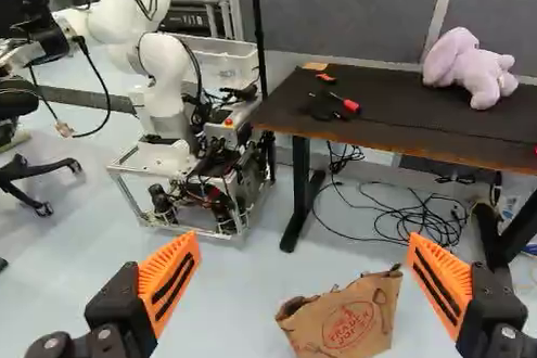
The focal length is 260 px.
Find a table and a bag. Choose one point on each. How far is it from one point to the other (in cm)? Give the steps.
Table: pixel (380, 132), depth ≈ 72.0 cm
Bag: pixel (343, 327), depth ≈ 76.8 cm
Gap across the image ≈ 57.5 cm
Depth gap = 76.8 - 72.0 = 4.8 cm
Straight-line distance = √(gap across the image² + depth gap²) = √(57.5² + 4.8²) = 57.7 cm
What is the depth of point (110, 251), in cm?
117.5
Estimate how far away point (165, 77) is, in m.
0.741
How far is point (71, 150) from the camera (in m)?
1.792
